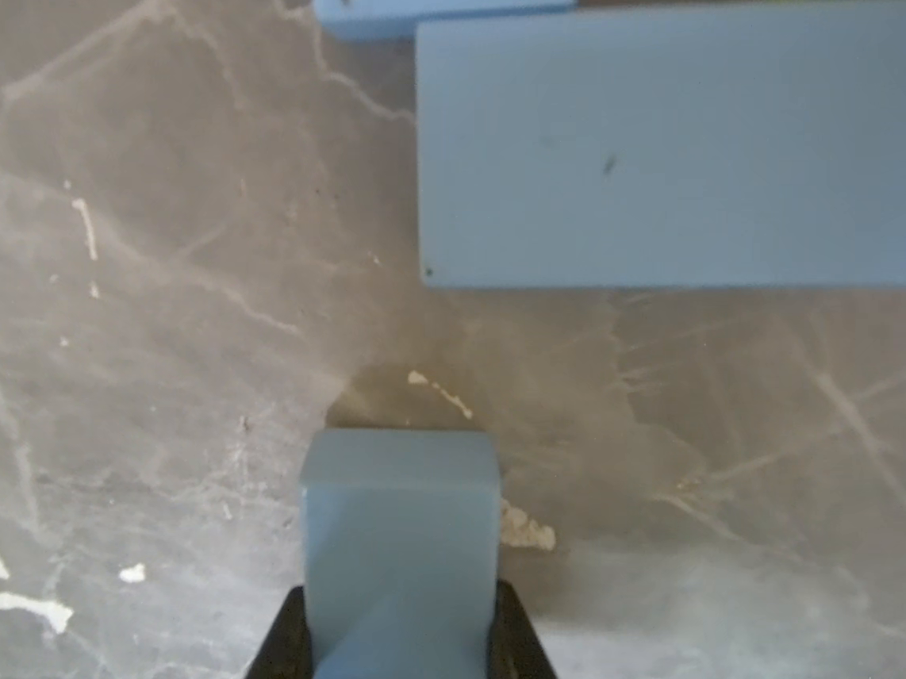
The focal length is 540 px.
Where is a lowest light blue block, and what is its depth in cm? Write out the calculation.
Position in the image: (401, 492)
Endpoints: (306, 606), (493, 606)
Size in pixels = 493 − 306 = 187 px
Physical size ≈ 2.7 cm
Distance from the camera = focal length × physical size / size in pixels = 540 × 2.7 / 187 = 7.8 cm
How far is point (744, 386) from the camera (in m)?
0.082
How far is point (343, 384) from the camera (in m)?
0.087
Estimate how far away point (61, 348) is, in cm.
8.9
